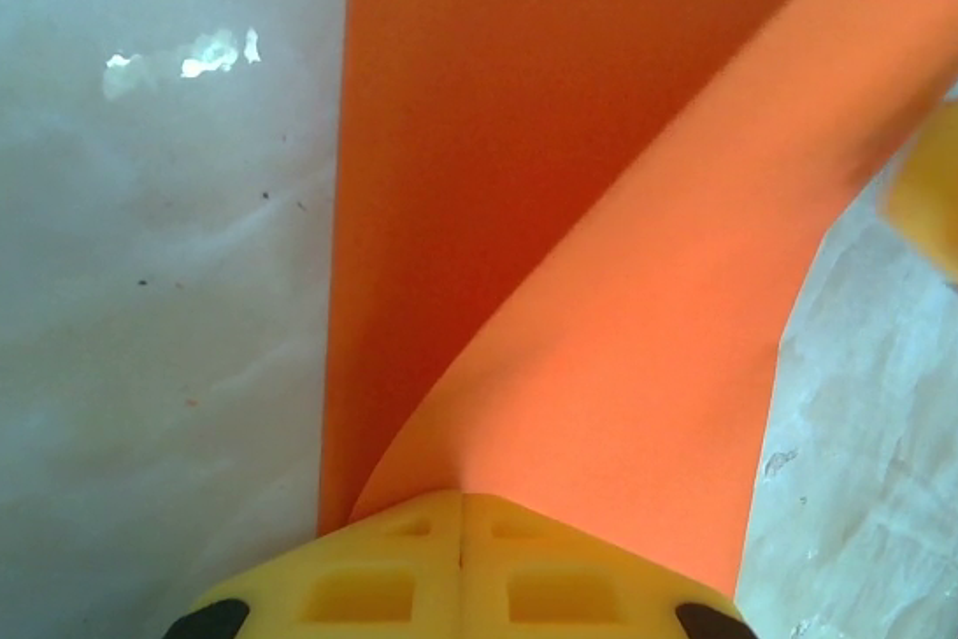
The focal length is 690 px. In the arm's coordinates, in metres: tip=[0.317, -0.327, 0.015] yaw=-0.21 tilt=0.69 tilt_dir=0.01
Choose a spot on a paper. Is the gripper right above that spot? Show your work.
Paper: pixel (609, 271)
Going straight down, the gripper lands at: (456, 523)
Offset right in the picture ≈ 0.026 m
Offset up in the picture ≈ 0.031 m
Picture right, in the arm's axes = (cos(yaw), sin(yaw)) = (cos(-0.21), sin(-0.21)) = (0.978, -0.208)
Picture up, in the arm's axes = (-sin(yaw), cos(yaw)) = (0.208, 0.978)
Move = offset right * picture right + offset up * picture up = 0.026 * (0.978, -0.208) + 0.031 * (0.208, 0.978) = (0.032, 0.025) m
Target = tip + move = (0.317, -0.327) + (0.032, 0.025) = (0.349, -0.302) m
Distance to move = sqrt(0.032^2 + 0.025^2) = 0.041 m
Lined up (within 0.02 m)? 0.041 >= 0.02, so no
